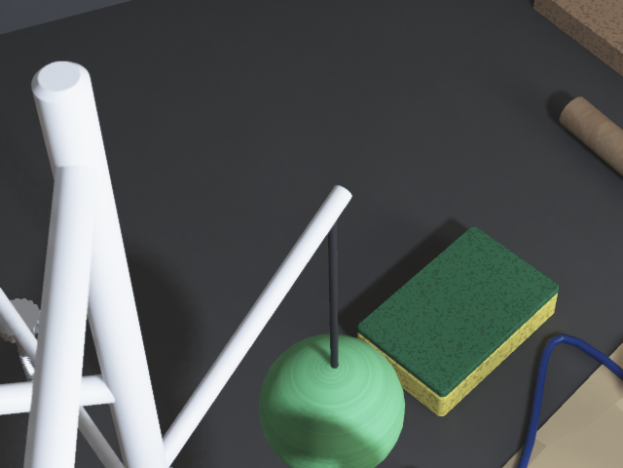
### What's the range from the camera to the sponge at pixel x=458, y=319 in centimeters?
~90.6 centimetres

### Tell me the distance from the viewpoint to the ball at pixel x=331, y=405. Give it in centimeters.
~62.9 centimetres

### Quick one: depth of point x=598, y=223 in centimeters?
~98.9 centimetres

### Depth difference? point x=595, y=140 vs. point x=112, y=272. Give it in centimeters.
~59.9 centimetres

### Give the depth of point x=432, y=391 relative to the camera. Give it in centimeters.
~88.2 centimetres

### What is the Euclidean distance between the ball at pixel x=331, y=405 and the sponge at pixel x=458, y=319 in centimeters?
~29.1 centimetres

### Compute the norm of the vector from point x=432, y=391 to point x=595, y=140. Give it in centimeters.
~23.9 centimetres

